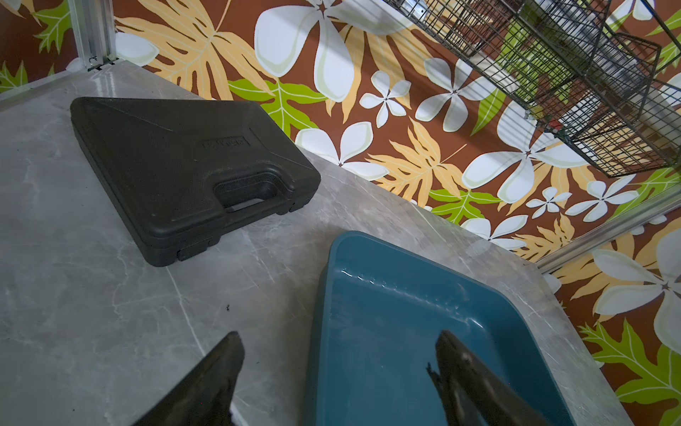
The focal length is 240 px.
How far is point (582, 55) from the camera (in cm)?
38.2
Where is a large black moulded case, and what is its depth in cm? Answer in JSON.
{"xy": [185, 160], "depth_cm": 26.2}
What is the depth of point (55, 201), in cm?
23.7
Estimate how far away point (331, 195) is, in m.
0.459
